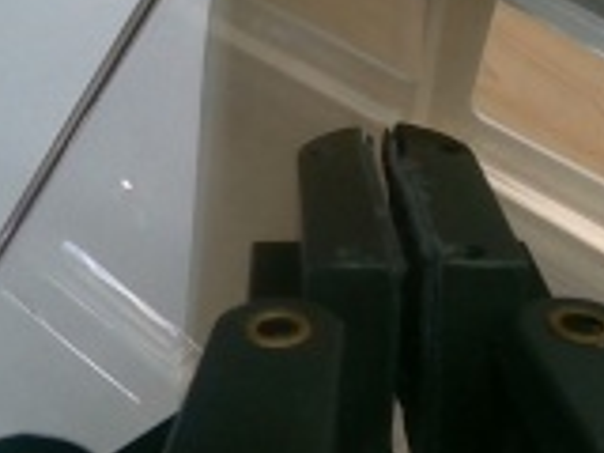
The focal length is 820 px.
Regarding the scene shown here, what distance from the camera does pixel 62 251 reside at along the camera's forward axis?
1.094 ft

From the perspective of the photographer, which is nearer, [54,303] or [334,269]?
[334,269]

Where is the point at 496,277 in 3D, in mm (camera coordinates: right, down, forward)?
(18, 5, 78)

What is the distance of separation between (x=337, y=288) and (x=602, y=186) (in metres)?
0.126

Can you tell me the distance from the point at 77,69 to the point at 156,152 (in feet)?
0.207

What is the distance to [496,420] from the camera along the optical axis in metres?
0.079

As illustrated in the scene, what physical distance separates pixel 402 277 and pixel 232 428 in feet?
0.087

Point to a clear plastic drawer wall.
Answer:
(54, 190)

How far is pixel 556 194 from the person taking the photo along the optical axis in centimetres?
19.3

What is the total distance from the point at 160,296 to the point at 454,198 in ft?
0.809

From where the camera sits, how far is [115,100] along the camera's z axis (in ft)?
1.218

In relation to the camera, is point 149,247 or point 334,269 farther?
point 149,247

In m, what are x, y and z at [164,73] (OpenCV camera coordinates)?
(-0.064, -0.072, 0.379)

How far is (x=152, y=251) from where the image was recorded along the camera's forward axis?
33.4 centimetres

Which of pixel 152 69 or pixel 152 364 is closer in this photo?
pixel 152 364

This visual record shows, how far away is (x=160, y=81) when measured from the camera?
0.377m

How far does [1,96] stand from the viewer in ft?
1.221

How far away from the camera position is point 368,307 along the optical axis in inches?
3.16
